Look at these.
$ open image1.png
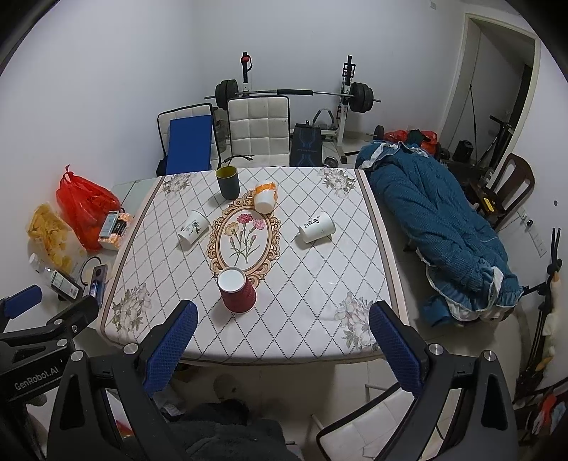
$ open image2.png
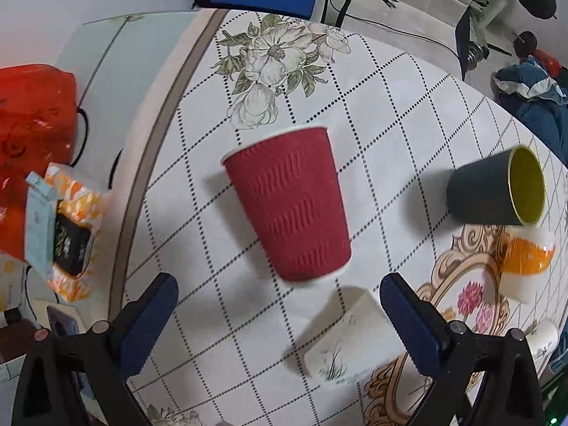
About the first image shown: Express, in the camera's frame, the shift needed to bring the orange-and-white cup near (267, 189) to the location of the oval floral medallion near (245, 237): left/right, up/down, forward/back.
2.5 inches to the left, 6.0 inches down, 1.0 inches back
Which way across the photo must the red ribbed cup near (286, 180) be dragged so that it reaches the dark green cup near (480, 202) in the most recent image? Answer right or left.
Right
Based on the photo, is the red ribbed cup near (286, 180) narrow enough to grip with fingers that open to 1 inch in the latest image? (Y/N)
N
